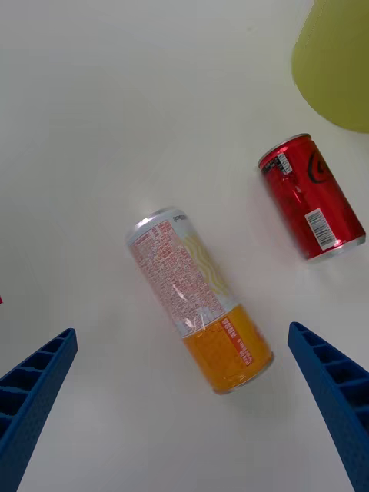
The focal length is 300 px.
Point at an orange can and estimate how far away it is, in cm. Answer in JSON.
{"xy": [200, 300], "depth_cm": 20.4}
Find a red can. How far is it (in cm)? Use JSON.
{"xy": [311, 196], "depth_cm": 24.5}
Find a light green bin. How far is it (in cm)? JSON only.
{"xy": [337, 61], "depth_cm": 28.0}
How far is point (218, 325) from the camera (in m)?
0.201
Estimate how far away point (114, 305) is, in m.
0.246
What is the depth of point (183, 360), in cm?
24.2
